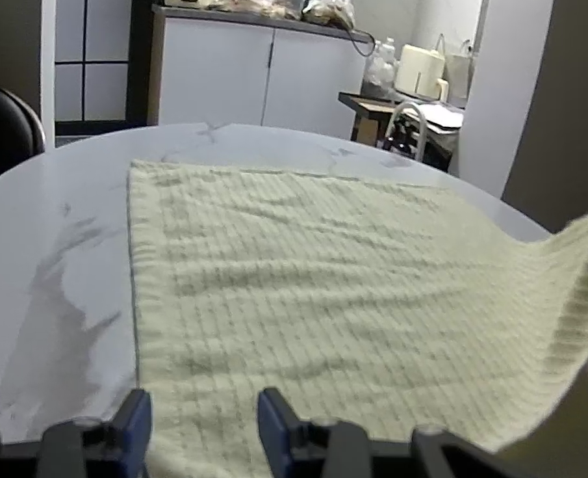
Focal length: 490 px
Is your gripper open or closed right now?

It's open.

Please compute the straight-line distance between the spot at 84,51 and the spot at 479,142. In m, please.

About 1.95 m.

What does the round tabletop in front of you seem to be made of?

White marble or a marble-look material.

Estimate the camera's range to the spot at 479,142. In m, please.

About 1.34 m.

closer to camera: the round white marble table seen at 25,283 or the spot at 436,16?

The round white marble table seen at 25,283.

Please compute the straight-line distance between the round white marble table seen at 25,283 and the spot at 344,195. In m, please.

About 0.28 m.

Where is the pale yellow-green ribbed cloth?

It is lying on the round table, with its right side hanging over the edge.

